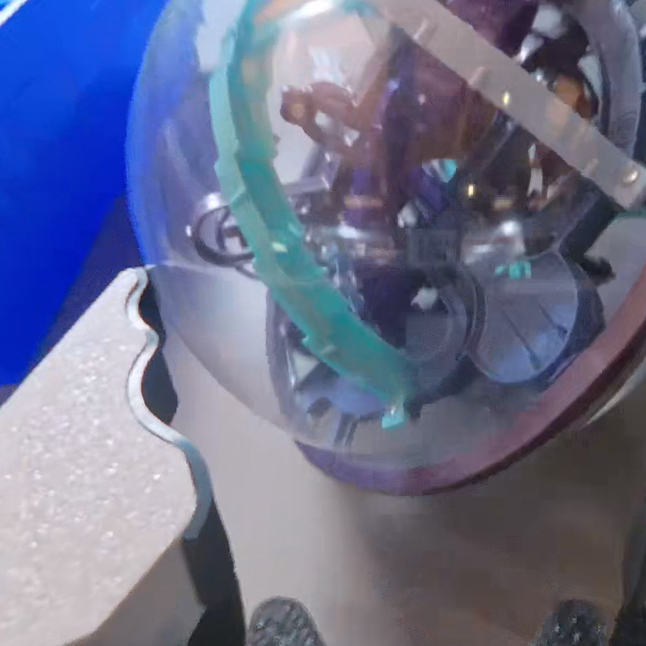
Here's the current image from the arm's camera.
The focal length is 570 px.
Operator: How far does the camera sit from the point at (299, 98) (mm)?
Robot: 111
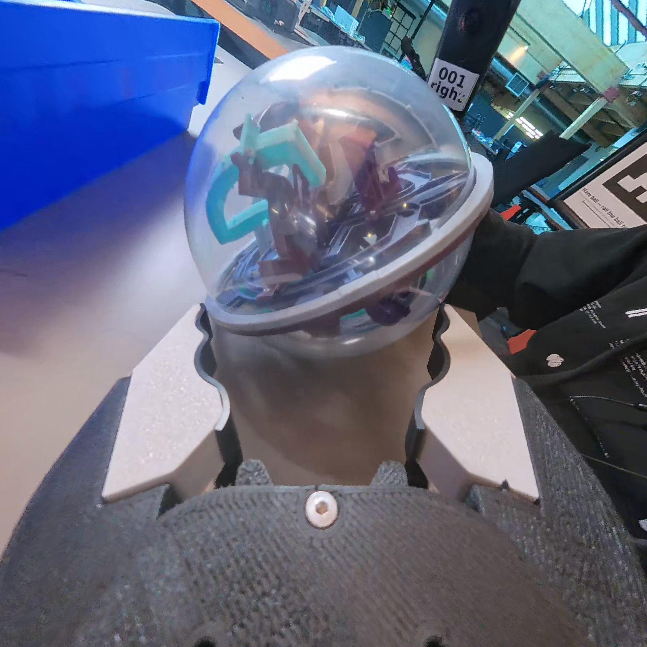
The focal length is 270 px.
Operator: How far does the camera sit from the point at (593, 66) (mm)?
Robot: 4675
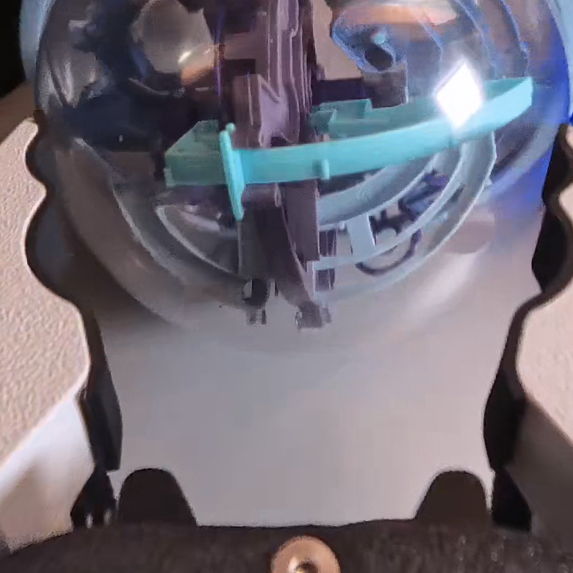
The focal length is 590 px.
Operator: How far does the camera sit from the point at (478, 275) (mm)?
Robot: 257
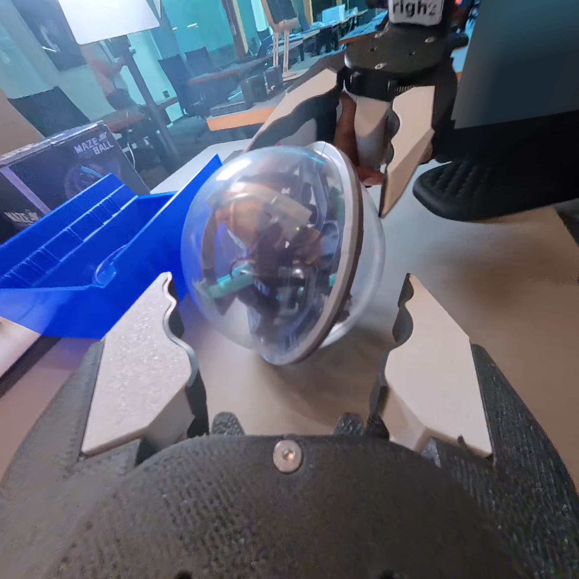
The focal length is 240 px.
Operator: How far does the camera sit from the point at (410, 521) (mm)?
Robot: 42
